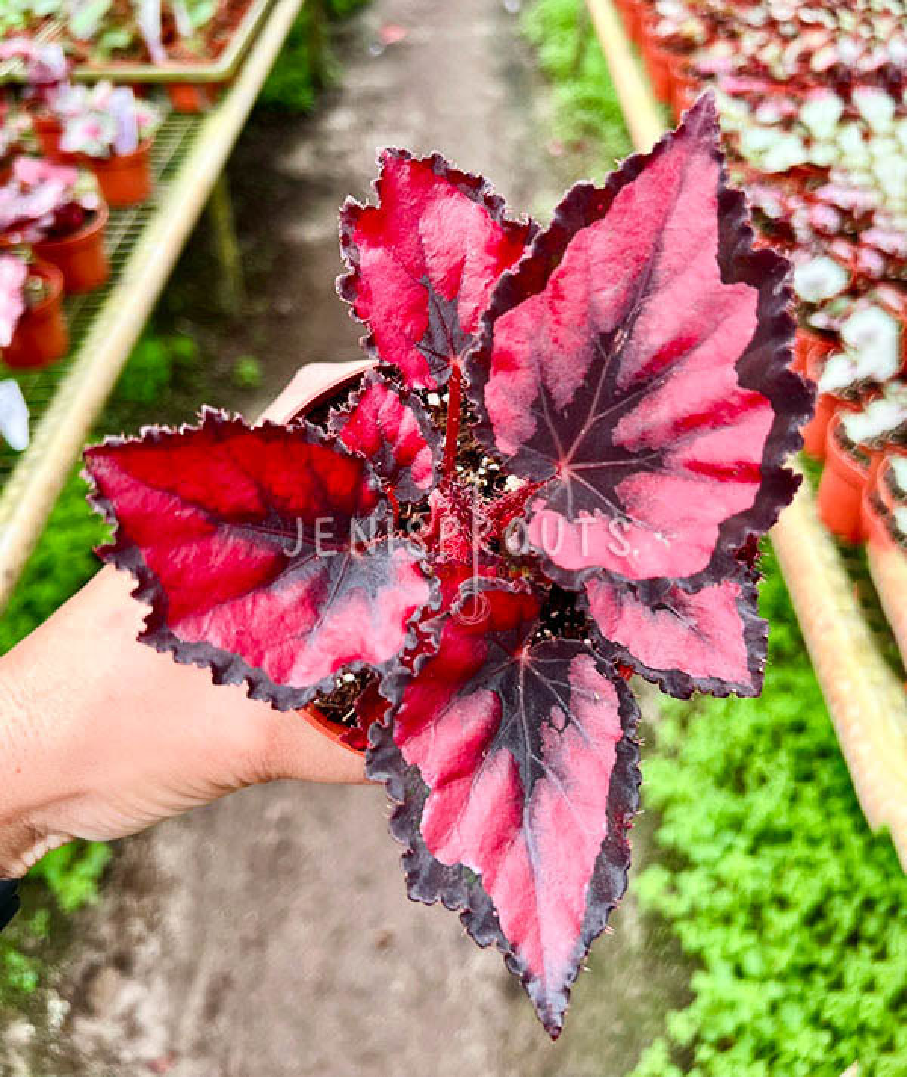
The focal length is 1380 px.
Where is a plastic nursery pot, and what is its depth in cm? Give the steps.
Pixel: (844, 484)
Opposite edges: (839, 416), (845, 541)
Size in pixels = sqrt((845 - 839)^2 + (541 - 416)^2) = 125 px
Real size ≈ 9.3 cm
Depth = focal length * real size / size in pixels = 1380 * 9.3 / 125 = 102.7 cm
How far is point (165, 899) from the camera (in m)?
1.167
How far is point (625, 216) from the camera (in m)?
0.549
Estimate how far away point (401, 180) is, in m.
0.618
